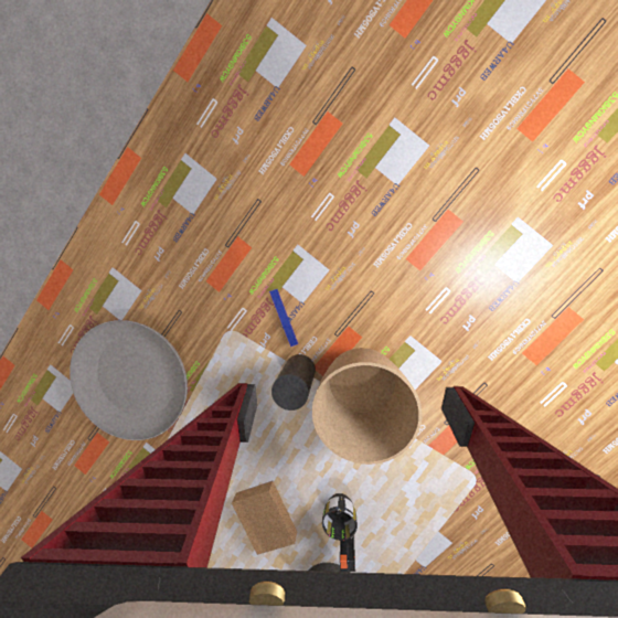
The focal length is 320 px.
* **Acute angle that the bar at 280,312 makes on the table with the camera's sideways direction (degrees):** 69°
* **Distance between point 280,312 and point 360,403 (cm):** 17.4 cm
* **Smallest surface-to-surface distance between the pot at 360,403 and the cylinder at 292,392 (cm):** 0.8 cm
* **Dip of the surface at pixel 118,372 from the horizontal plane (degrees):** 0°
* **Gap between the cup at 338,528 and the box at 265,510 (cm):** 6.0 cm
